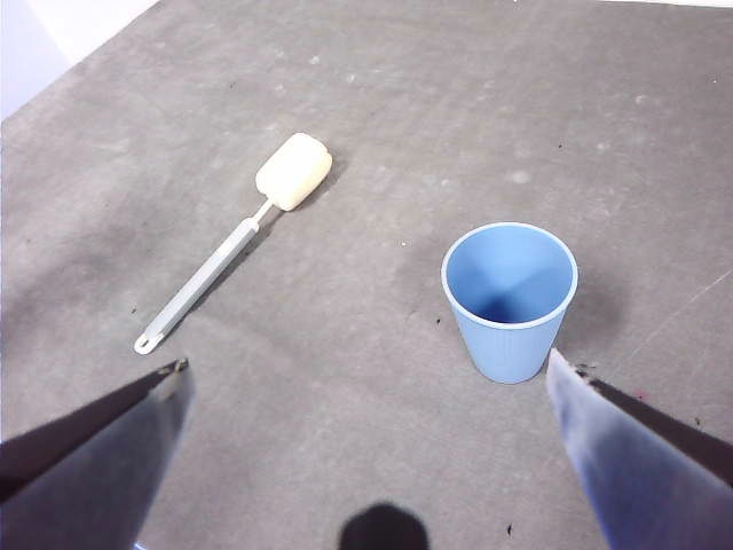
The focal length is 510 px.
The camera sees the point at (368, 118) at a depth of 62.0 cm.
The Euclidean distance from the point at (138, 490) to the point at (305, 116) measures 59.8 cm.
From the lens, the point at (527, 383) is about 39.2 cm away.
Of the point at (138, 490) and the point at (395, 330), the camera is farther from the point at (395, 330).
